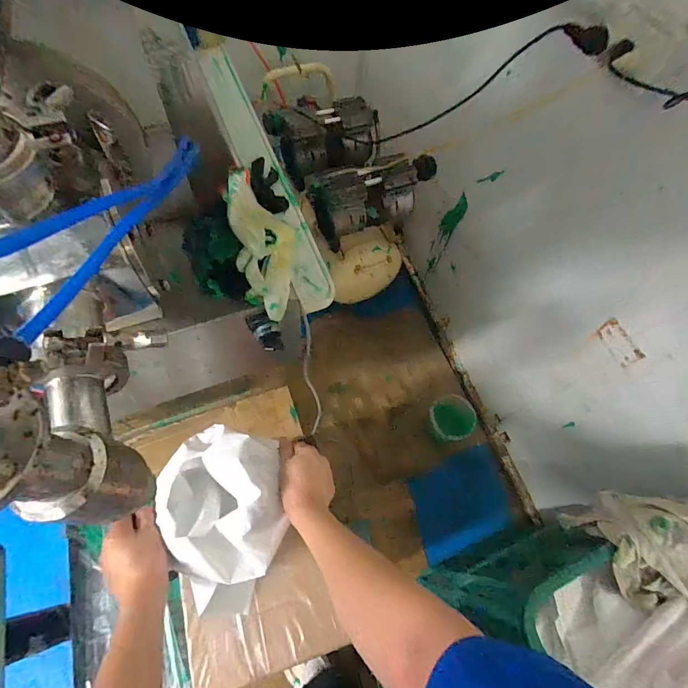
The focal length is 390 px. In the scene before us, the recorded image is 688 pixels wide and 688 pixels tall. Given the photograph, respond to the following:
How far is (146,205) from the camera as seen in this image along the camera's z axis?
0.24 meters

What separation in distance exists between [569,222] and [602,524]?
1.864 ft

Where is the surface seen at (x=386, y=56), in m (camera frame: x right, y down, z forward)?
(0.165, -1.103, 1.502)

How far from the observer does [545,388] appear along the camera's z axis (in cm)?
99.7

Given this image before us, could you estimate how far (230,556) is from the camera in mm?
438

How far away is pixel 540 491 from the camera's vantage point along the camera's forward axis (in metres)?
1.08

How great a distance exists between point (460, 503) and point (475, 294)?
0.66 metres

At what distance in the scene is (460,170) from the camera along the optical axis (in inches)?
41.00

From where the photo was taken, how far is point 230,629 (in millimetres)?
568

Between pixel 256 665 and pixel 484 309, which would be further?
pixel 484 309

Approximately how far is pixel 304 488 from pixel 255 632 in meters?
0.28

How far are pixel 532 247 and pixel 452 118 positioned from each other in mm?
378

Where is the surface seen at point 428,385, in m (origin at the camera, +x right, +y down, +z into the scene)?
(0.284, 0.139, 1.317)

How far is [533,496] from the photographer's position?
3.680 ft

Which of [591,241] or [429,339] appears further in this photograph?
[429,339]

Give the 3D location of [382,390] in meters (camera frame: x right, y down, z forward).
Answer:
(0.131, 0.159, 1.332)

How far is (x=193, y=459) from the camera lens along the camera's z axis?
0.47 meters

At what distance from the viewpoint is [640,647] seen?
558mm

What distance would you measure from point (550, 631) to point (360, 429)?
27.87 inches

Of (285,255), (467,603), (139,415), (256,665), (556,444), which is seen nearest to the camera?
(285,255)

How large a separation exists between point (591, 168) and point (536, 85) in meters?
0.20

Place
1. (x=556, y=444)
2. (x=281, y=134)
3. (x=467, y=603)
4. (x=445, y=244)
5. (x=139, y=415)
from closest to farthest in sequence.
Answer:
(x=467, y=603)
(x=139, y=415)
(x=556, y=444)
(x=281, y=134)
(x=445, y=244)
